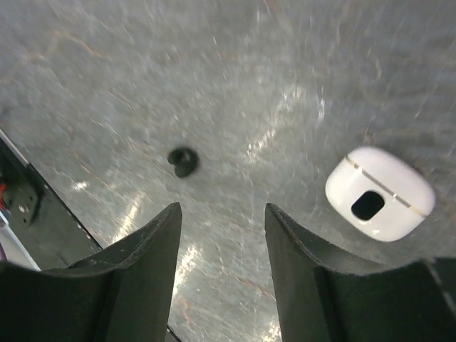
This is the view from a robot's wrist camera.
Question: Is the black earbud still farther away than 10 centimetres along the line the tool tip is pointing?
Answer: No.

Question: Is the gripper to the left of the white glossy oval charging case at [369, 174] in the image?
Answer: Yes.

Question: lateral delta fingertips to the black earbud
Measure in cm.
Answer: left: 3.4

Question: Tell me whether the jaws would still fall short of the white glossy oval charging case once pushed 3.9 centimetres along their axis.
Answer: No.

